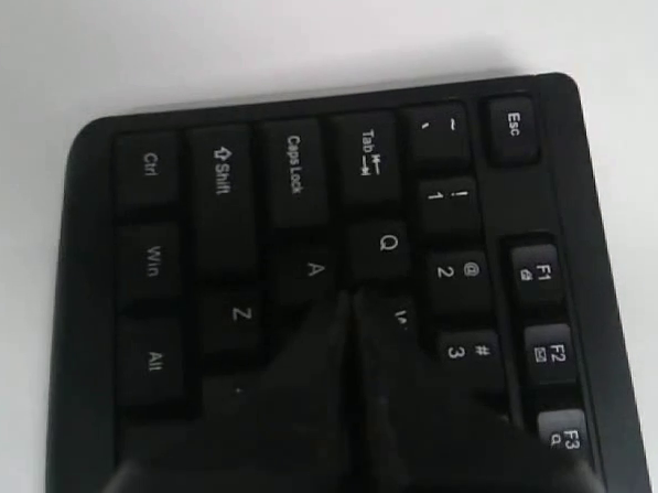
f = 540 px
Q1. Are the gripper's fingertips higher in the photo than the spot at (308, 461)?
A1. Yes

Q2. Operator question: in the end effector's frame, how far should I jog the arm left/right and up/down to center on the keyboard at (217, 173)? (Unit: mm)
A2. Left: 33 mm, then up: 33 mm

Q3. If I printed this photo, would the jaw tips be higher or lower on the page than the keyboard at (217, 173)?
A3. Lower

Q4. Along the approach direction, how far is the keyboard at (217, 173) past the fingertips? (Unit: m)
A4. Approximately 0.032 m

